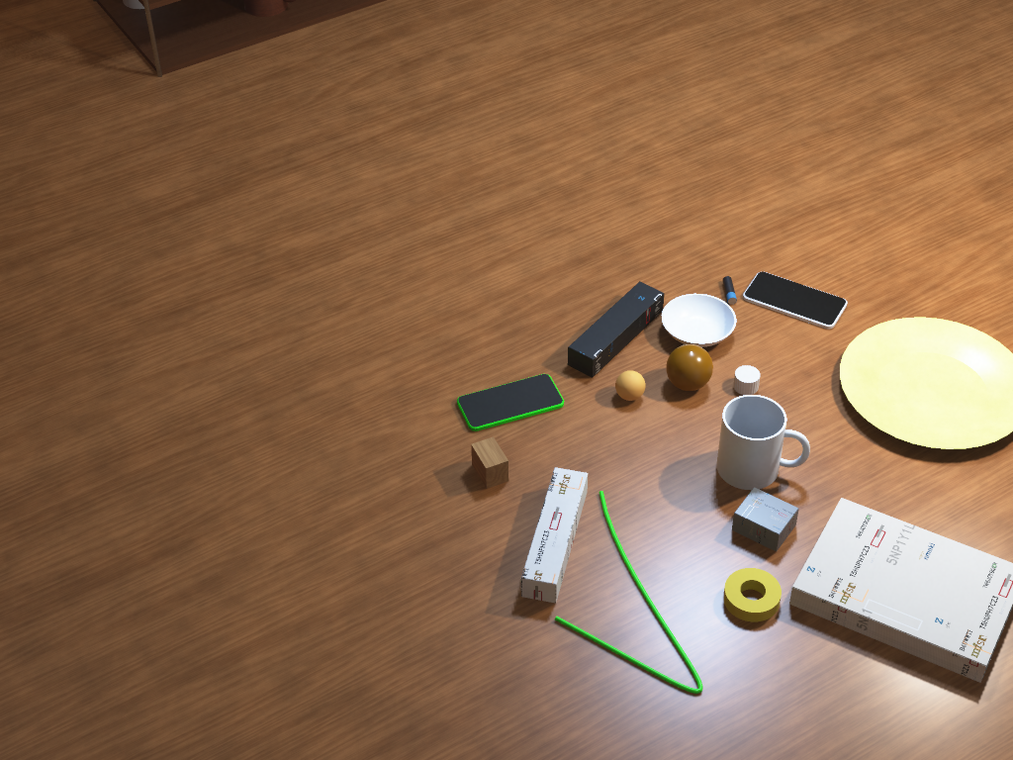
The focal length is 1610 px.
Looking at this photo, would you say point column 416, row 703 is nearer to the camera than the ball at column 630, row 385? Yes
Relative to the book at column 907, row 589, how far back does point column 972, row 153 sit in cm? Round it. 70 centimetres
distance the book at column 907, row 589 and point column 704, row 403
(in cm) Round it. 43 centimetres
